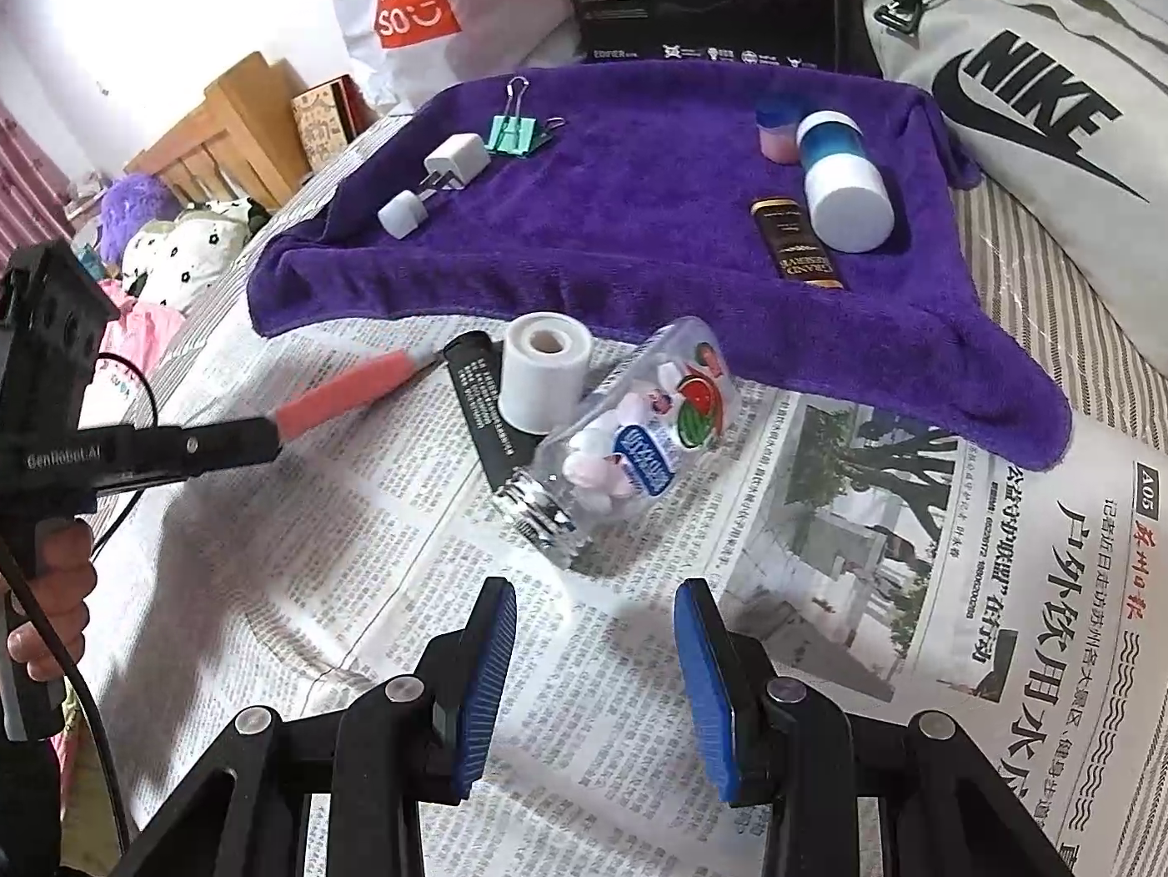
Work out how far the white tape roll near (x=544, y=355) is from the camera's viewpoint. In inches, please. about 6.1 inches
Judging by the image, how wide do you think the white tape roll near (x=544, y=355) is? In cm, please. about 2.7 centimetres
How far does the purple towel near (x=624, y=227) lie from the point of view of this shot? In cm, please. about 21.9 centimetres
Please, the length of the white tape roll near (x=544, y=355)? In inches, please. about 1.6 inches
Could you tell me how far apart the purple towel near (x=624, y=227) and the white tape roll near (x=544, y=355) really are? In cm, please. about 10.4 centimetres
